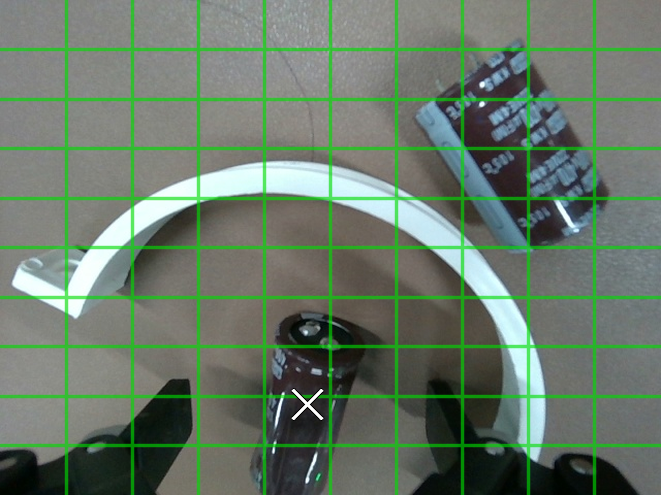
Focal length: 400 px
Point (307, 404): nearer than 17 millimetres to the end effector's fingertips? no
